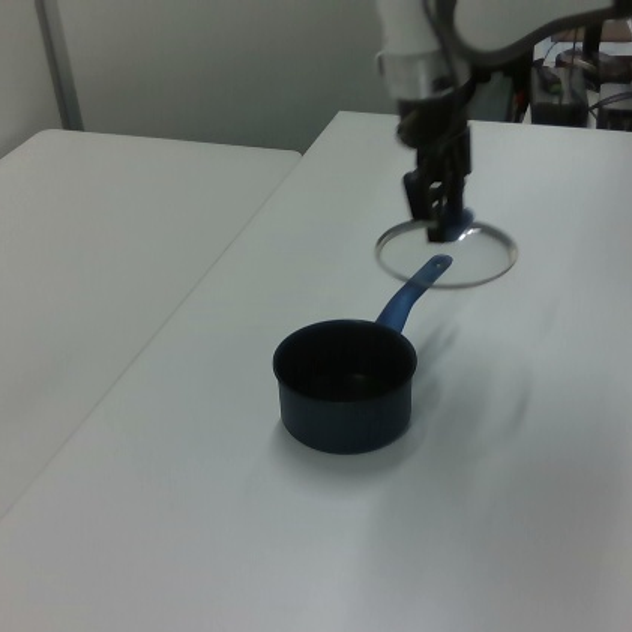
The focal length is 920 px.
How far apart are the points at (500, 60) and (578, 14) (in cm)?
7.8
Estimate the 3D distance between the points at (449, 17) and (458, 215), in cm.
32.0
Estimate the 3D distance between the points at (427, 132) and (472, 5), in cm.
19.5
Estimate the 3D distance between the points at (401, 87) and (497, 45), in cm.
15.8
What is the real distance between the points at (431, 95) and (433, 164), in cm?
8.0
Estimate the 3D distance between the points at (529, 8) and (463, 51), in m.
0.072
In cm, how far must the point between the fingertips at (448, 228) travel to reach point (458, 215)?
2.9
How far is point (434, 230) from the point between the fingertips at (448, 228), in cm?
4.6
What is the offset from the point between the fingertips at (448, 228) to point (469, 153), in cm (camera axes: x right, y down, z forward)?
2.3, -8.8, -1.0
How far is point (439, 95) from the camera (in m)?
0.976
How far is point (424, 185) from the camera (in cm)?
99.9
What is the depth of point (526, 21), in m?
0.812
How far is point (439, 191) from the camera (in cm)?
103.6
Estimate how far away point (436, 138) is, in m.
0.996
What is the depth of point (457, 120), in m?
0.991
